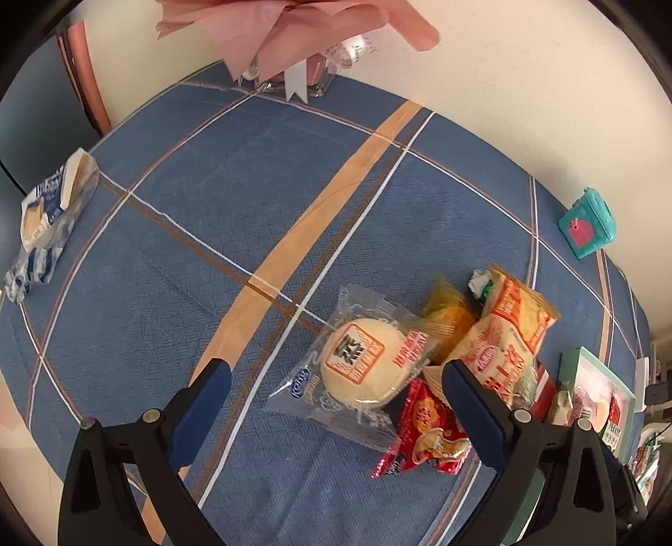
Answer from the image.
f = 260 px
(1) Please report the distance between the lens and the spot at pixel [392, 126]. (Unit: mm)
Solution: 284 mm.
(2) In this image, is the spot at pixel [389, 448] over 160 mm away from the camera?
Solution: No.
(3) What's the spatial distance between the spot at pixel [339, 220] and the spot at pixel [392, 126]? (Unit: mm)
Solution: 182 mm.
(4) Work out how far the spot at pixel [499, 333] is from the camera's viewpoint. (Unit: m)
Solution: 0.123 m.
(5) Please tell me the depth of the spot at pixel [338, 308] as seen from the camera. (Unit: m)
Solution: 0.158 m.
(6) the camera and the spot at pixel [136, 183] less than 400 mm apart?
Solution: Yes.
